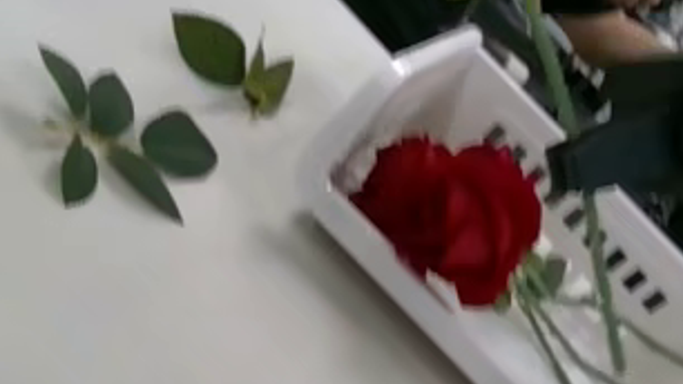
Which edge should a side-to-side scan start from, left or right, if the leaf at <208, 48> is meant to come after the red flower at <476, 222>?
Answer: right
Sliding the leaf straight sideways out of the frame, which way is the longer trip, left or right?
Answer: right
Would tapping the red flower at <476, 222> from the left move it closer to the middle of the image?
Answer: no
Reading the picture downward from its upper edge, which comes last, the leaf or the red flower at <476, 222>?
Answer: the red flower
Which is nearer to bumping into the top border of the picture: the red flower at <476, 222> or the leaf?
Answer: the leaf
